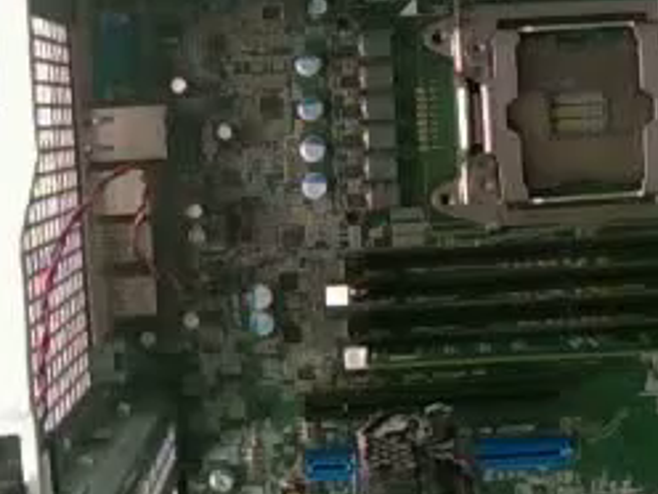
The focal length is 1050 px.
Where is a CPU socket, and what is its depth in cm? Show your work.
Location: (577, 88)
Endpoints: (573, 0), (580, 223)
Apparent span = √((580 − 573)² + (223 − 0)²) = 223 px
True span ≈ 7.6 cm
Distance = focal length × true span / apparent span = 1050 × 7.6 / 223 = 35.8 cm
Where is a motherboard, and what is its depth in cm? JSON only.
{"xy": [547, 205], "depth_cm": 35.7}
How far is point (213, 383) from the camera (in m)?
0.360
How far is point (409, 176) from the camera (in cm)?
35.9
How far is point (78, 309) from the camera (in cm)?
31.3
